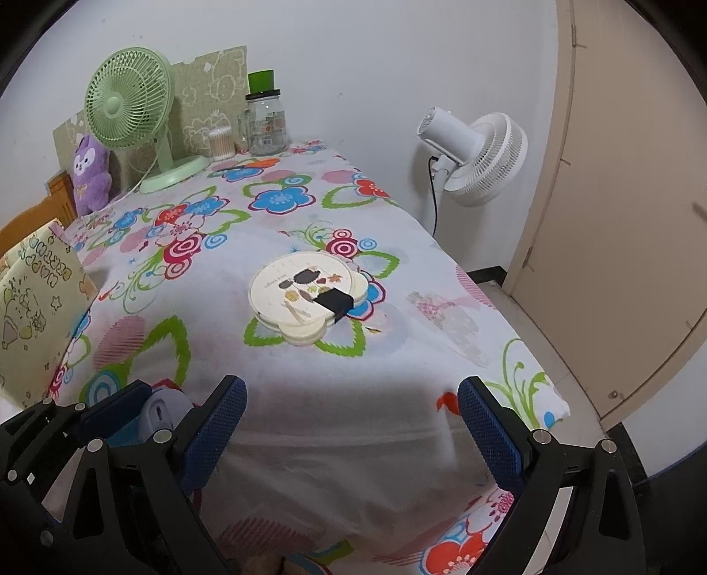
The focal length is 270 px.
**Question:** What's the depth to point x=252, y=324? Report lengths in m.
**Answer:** 0.168

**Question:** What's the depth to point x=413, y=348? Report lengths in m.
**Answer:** 0.154

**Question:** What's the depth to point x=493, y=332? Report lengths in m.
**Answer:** 0.160

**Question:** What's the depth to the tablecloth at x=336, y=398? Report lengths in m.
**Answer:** 0.132

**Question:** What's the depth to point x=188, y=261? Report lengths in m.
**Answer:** 0.220

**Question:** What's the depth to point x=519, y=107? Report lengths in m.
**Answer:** 0.626

